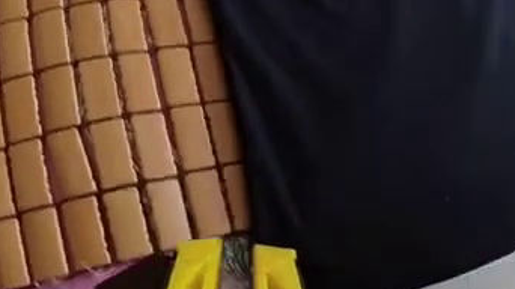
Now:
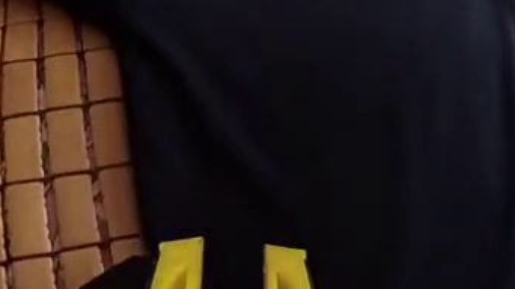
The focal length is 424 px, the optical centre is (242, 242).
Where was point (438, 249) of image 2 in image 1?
[423, 34]
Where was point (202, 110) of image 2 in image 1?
out of view
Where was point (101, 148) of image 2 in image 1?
out of view
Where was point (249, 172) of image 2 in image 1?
out of view
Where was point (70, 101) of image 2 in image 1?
out of view
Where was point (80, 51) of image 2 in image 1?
out of view
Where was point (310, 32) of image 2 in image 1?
out of view
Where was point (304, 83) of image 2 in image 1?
out of view
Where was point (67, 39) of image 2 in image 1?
out of view
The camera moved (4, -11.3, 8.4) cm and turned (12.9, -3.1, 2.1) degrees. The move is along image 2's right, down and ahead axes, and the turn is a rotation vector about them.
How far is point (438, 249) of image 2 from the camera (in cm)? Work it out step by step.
Match in image 1: (423, 34)
Lens distortion: too large to triangulate
Depth: about 25.9 cm
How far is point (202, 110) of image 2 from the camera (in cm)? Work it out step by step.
Match in image 1: out of view, so can't triangulate
Depth: about 24.4 cm
